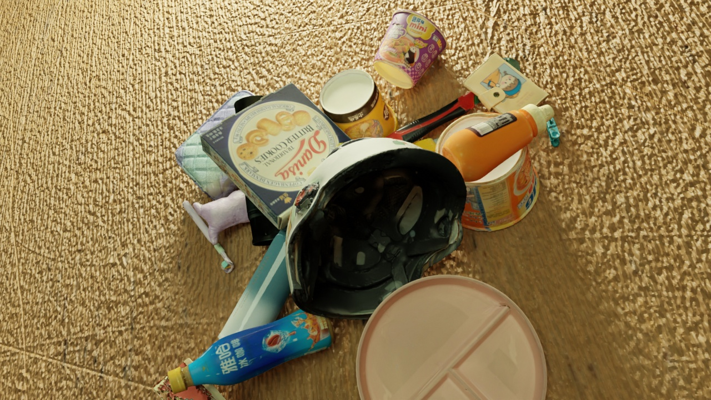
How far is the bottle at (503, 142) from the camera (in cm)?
64.5
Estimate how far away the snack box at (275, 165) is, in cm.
77.9
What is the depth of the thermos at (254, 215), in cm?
85.0
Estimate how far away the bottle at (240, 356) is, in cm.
69.0
